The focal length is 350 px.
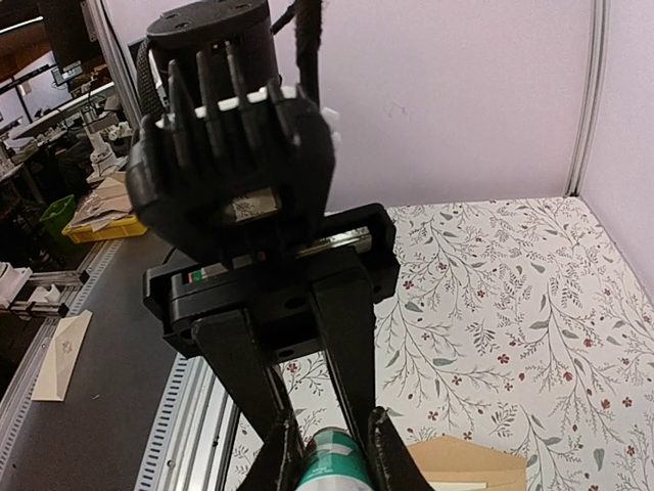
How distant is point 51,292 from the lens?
27.91 inches

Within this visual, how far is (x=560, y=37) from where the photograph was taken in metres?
0.52

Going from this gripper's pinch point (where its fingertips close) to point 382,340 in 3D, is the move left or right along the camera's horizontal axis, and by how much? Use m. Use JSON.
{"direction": "right", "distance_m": 0.081}

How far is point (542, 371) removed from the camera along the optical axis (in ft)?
1.35

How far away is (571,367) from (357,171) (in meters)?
0.58

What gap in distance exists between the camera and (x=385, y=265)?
14.0 centimetres

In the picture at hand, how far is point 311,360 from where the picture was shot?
502 millimetres

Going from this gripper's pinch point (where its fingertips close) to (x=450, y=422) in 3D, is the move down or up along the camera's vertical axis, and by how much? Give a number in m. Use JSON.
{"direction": "down", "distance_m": 0.179}

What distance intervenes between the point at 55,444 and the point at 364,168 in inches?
33.15

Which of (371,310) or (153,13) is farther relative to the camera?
(153,13)

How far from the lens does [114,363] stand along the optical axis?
0.54 m

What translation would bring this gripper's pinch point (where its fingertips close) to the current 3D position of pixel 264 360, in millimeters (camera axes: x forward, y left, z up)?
(16, 23, 14)

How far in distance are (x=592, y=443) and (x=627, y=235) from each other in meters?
0.44

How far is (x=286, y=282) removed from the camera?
0.379 feet

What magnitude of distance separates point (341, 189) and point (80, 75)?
13.665ft

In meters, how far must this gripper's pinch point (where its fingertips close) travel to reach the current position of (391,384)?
0.40

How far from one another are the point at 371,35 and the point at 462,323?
1.754ft

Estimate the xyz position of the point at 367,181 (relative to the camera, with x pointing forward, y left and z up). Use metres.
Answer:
(0.789, -0.089, 0.141)

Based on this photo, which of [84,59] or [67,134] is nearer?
[84,59]

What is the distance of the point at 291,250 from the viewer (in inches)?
4.94

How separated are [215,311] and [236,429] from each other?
40.8 cm

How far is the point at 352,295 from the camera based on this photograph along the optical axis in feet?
0.37

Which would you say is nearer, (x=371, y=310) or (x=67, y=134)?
(x=371, y=310)

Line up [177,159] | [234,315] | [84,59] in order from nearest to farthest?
[177,159] → [234,315] → [84,59]

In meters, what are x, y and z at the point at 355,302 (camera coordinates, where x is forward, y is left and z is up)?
(0.112, -0.009, -0.019)

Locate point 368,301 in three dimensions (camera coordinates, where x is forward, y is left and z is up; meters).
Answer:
(0.112, -0.013, -0.019)

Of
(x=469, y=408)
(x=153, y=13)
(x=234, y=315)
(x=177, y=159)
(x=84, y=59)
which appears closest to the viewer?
(x=177, y=159)
